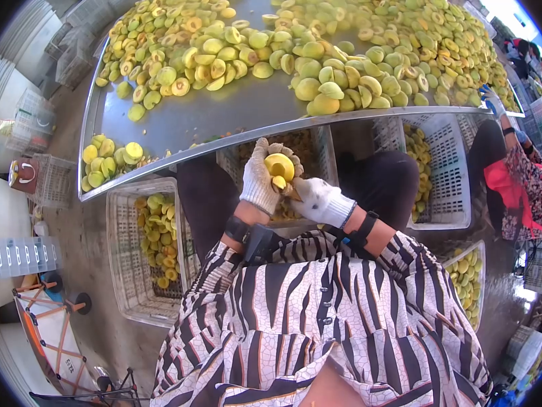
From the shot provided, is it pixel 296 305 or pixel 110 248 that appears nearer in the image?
pixel 296 305

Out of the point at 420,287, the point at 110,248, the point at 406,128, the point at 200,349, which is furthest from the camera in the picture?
the point at 406,128

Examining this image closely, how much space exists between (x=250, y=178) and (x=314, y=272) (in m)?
0.196

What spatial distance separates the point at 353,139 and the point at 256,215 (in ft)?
2.338

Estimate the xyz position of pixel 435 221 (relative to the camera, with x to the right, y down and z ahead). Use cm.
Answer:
(79.1, 8.3, 77.0)

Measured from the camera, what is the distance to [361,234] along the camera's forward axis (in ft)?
1.138

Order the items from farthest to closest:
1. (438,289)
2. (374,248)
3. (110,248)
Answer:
(110,248)
(374,248)
(438,289)

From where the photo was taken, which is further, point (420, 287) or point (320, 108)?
point (320, 108)

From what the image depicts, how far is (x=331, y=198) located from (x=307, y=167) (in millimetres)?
449

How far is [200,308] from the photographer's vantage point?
293 mm

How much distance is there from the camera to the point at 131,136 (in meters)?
0.519

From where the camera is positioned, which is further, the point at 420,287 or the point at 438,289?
the point at 420,287

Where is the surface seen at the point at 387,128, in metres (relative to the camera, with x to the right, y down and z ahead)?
(0.482, -0.312, 0.723)

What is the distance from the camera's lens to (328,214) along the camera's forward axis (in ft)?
1.199

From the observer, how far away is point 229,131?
0.492m

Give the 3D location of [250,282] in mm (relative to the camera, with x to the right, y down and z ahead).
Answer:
(-31, 118, 295)

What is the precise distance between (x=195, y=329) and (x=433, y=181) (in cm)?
111.3

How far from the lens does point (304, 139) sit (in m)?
0.815

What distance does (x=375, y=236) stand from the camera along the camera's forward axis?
0.330 meters

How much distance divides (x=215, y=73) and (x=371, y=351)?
0.646 m

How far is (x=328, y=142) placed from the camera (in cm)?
61.1

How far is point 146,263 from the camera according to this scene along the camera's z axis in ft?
2.736

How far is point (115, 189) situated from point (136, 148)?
12.16 inches
